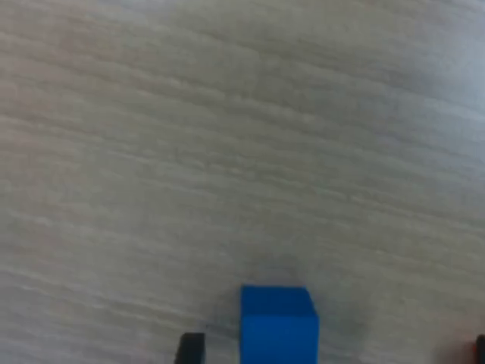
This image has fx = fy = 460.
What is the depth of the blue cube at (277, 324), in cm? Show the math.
Physical size ≈ 2.6 cm
Edge pixels: (240, 324), (318, 324)
Size in pixels = 318 - 240 = 78 px
Depth = focal length * physical size / size in pixels = 460 * 2.6 / 78 = 15.3 cm
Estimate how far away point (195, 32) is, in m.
0.160
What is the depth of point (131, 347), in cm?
18.1
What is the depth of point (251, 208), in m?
0.173
